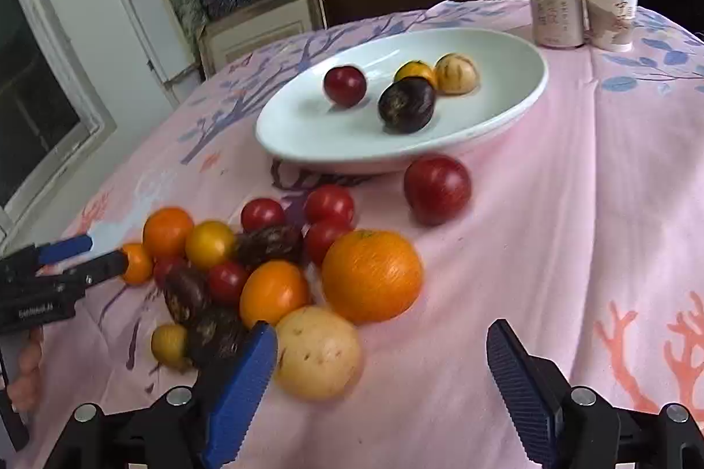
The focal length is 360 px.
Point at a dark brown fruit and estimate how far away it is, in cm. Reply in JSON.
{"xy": [408, 102], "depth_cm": 24.6}
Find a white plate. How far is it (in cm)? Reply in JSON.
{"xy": [302, 128], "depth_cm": 31.4}
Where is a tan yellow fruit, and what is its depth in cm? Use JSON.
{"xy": [318, 346], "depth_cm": 13.7}
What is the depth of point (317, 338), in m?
0.139
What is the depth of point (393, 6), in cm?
102.4
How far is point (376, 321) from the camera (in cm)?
15.8
